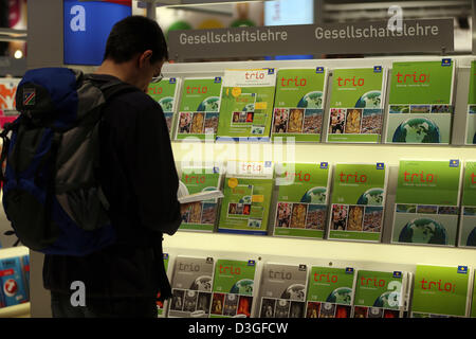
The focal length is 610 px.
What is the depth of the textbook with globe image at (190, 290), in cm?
349.6
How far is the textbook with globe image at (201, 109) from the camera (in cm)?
355.3
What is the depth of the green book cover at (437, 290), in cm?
306.4
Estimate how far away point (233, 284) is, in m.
3.414
